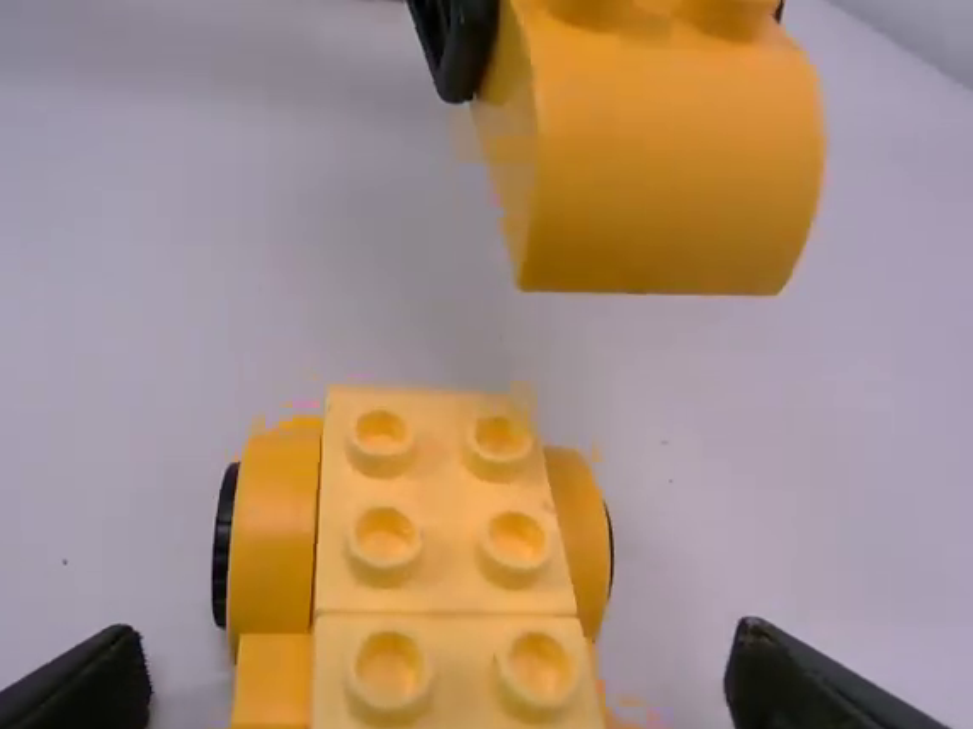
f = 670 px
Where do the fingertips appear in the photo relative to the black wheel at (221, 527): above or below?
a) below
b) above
a

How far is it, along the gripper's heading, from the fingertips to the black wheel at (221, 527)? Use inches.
0.4 in

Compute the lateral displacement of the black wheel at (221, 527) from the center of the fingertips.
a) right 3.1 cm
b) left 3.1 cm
b

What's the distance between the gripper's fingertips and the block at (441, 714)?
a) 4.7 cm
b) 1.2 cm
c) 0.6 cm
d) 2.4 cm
d

